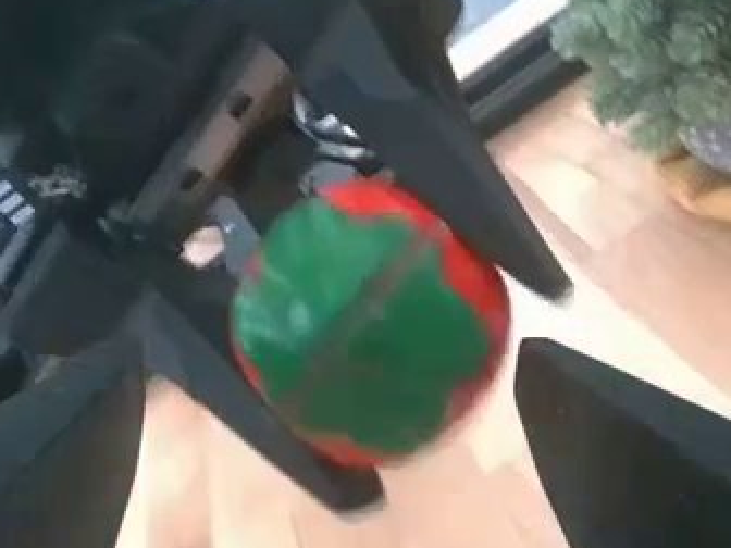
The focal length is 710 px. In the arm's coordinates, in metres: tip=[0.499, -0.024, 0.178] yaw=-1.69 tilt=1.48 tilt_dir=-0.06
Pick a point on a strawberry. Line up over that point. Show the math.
Strawberry: pixel (370, 316)
Spot straight below the gripper: (343, 372)
Offset right in the image ≈ 0.010 m
Offset up in the image ≈ -0.004 m
Image right, in the arm's axes = (cos(yaw), sin(yaw)) = (cos(-1.69), sin(-1.69)) = (-0.119, -0.993)
Image up, in the arm's axes = (-sin(yaw), cos(yaw)) = (0.993, -0.119)
Move = offset right · image right + offset up · image up = 0.010 · (-0.119, -0.993) + (-0.004) · (0.993, -0.119) = (-0.005, -0.009) m
Goal = tip + move = (0.499, -0.024) + (-0.005, -0.009) = (0.494, -0.033) m
Length of the move = √((-0.005)² + (-0.009)²) = 0.010 m
Lined up to begin with (within 0.02 m)? 0.010 < 0.02, so yes
